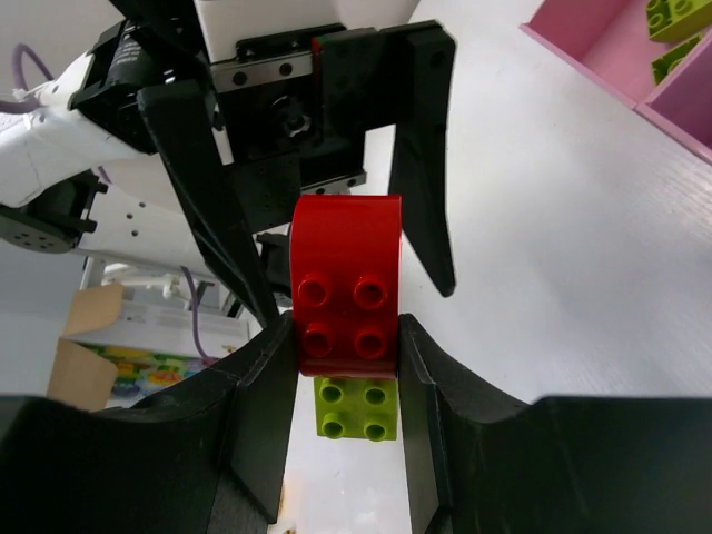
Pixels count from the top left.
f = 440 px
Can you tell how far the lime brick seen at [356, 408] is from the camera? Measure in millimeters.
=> 158 millimeters, roughly.
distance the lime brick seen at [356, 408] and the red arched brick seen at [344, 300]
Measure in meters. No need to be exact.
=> Best guess: 0.05 meters.
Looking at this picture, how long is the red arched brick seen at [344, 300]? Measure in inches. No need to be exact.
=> Looks like 2 inches.
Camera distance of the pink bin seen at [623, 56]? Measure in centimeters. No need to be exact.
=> About 35 centimeters.
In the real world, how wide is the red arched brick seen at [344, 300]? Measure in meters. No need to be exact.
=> 0.03 meters wide.
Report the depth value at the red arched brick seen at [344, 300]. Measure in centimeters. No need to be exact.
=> 13 centimeters.
